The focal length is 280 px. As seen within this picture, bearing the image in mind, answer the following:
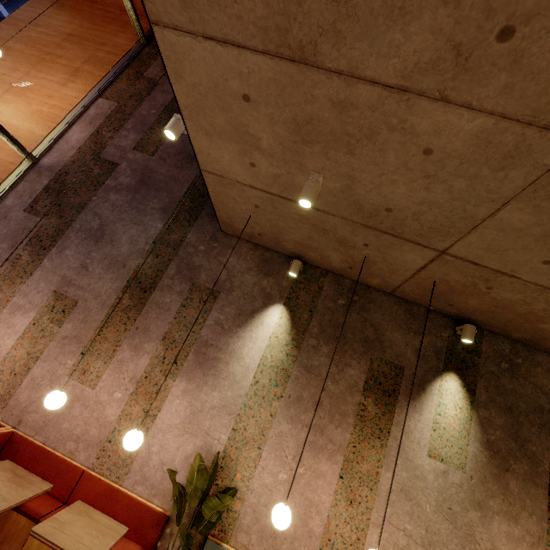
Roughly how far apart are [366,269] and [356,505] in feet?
9.92

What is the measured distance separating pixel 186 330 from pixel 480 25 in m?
4.25

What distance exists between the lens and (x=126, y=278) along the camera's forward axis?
4504mm

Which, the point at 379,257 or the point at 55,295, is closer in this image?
the point at 379,257

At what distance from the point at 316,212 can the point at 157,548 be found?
441 cm

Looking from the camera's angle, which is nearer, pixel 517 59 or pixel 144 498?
pixel 517 59

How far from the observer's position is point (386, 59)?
65.5 inches

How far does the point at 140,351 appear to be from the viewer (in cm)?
408

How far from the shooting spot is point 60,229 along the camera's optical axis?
4.84 meters

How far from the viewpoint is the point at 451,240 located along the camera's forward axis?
2797 mm

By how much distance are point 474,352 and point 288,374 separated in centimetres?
280

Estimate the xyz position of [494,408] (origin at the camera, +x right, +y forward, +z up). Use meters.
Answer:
(3.05, 3.82, -1.86)

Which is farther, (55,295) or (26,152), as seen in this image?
(26,152)

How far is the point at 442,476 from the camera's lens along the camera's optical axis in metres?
3.53

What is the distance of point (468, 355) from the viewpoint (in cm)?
408

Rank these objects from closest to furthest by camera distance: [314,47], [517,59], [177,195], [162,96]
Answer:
[517,59] → [314,47] → [177,195] → [162,96]

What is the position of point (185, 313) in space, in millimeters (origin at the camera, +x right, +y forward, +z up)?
(-1404, 4301, -598)

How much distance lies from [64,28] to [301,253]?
8643 mm

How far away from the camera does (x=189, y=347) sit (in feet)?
13.5

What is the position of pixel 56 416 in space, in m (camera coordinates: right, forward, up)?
(-3.00, 3.77, -1.94)

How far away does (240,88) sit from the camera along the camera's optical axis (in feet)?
7.27

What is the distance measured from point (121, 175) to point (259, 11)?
4.58 meters

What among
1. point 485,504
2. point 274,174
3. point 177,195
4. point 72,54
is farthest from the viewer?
point 72,54
